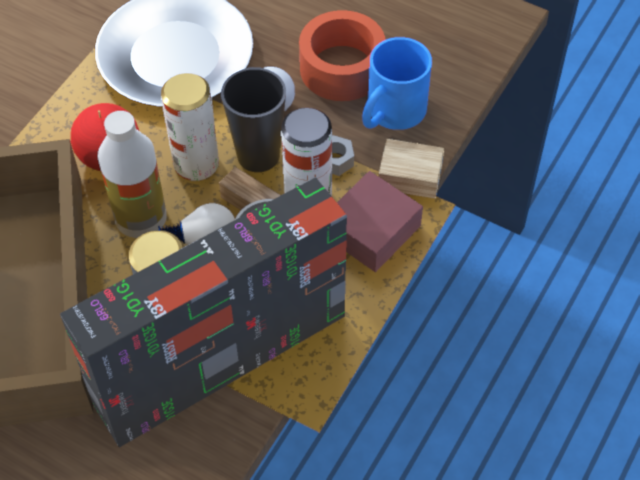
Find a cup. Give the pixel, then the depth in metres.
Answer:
(255, 130), 1.322 metres

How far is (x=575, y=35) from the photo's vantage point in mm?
2340

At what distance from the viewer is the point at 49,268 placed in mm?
1326

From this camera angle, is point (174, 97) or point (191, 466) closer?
point (191, 466)

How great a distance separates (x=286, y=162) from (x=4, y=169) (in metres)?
0.316

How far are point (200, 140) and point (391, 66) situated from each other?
262 mm

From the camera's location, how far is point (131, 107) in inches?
57.30

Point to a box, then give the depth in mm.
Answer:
[378,220], 1315 mm

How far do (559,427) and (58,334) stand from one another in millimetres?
908

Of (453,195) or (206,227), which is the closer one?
(206,227)

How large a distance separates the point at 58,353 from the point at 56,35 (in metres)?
0.458

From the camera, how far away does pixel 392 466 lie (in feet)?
6.074

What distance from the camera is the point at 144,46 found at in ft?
4.935

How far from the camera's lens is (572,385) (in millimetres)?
1925

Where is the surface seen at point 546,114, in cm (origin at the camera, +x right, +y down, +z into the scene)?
(33.9, -18.8, 181.5)

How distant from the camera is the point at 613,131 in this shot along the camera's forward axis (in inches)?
86.97

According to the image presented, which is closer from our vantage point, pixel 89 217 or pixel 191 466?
pixel 191 466

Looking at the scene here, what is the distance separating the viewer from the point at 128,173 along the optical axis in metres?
1.253

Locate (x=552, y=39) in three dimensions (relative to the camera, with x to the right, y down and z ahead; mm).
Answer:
(325, -280, 1691)
